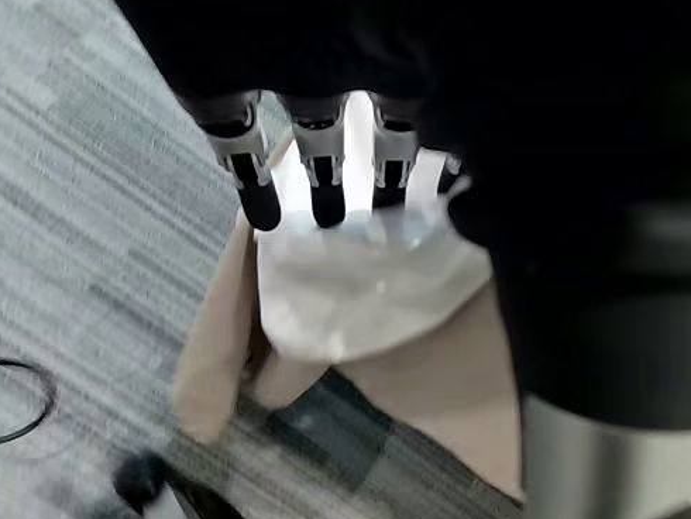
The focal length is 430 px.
Prompt: What's the depth of the surface at (388, 198) in this frame?
A: 16.7 cm B: 8.0 cm
Response: A

Prompt: How far is the white sheet at (360, 292) from me, looking through this camera?
A: 3.9 cm B: 1.8 cm C: 8.4 cm D: 18.0 cm
Response: D

Prompt: In the actual world, the surface at (326, 143) is how far from the white sheet at (360, 292)?
A: 3.3 cm B: 6.4 cm C: 1.7 cm D: 12.6 cm
Response: B

